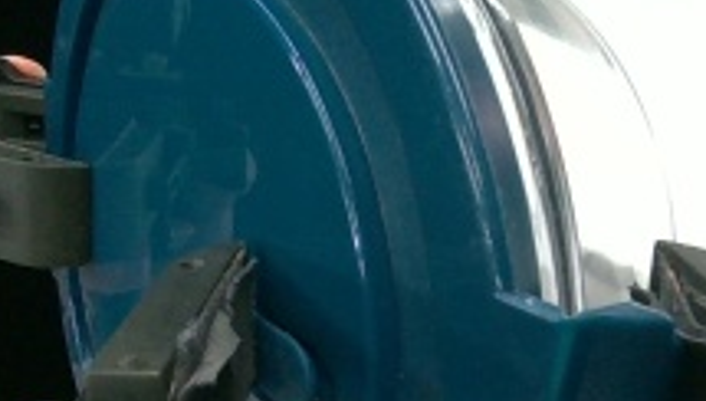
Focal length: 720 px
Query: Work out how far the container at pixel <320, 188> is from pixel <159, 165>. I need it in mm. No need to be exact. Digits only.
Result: 53
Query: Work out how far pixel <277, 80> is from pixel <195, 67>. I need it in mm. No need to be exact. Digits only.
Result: 23
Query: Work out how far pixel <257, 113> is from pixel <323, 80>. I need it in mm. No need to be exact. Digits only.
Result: 14
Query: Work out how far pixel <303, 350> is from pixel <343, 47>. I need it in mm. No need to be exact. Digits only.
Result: 38
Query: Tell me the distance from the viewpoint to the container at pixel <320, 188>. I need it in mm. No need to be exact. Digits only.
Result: 88
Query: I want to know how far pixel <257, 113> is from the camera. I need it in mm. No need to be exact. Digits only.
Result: 99
